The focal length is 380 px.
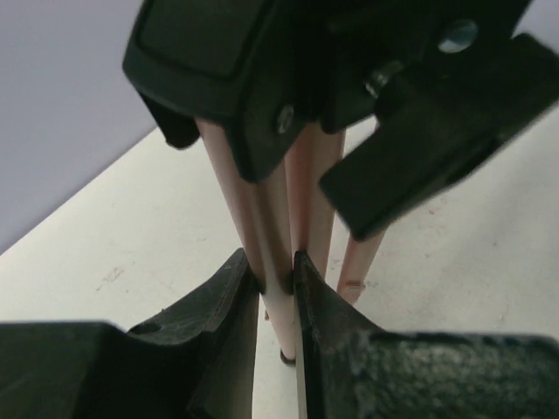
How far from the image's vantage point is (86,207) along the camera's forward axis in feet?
1.85

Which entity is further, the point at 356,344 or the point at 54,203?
the point at 54,203

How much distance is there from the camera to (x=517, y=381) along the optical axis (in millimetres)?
30

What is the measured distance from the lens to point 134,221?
20.12 inches

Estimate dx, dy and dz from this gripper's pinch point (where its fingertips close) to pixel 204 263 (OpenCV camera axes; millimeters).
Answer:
(-82, 42, 278)

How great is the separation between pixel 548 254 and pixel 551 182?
88 mm

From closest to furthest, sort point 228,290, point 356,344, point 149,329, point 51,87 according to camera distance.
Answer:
point 356,344 < point 149,329 < point 228,290 < point 51,87

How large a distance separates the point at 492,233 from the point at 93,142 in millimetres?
564

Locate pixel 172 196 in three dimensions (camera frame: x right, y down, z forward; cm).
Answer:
(-14.6, -1.7, 52.1)

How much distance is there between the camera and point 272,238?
4.54 inches

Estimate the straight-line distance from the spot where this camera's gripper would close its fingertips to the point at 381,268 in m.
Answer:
0.23

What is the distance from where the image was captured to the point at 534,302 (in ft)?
0.98

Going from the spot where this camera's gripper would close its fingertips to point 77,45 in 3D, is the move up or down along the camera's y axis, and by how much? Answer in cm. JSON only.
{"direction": "up", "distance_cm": 24.7}

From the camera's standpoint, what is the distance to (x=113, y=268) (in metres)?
0.46

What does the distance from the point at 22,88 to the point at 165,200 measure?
0.24 metres

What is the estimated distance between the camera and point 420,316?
31.9cm

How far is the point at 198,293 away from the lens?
97 millimetres

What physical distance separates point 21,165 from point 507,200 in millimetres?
615

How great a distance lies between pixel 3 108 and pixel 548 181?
64.9cm

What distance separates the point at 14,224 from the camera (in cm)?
55.4

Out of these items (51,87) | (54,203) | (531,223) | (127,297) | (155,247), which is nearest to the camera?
(531,223)

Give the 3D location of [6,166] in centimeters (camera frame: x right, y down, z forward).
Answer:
(-37.4, -5.9, 52.1)

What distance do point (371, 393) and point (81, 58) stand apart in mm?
629

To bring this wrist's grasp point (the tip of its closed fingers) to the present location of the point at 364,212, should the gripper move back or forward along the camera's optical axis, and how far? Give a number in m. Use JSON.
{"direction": "back", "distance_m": 0.057}

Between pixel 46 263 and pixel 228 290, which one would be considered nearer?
pixel 228 290

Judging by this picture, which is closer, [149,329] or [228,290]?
[149,329]

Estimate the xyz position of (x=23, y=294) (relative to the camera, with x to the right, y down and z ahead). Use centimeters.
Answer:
(-32.5, 10.8, 48.0)
